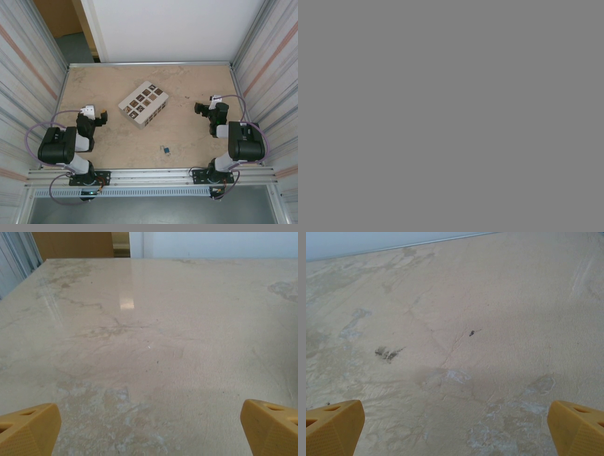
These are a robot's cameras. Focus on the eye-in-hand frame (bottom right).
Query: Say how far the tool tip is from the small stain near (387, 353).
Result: about 5.5in
